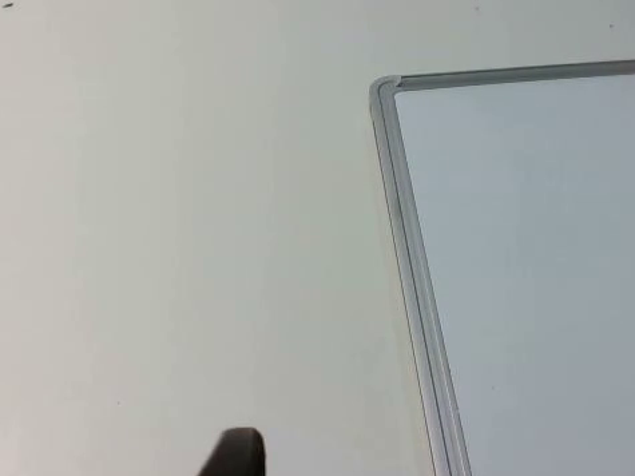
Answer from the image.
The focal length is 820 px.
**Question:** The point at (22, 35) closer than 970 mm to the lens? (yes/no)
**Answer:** Yes

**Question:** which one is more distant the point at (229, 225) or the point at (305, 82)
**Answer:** The point at (305, 82)

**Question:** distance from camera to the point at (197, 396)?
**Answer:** Roughly 429 mm

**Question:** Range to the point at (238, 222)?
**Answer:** Roughly 518 mm

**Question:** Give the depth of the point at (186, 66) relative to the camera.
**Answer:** Roughly 637 mm

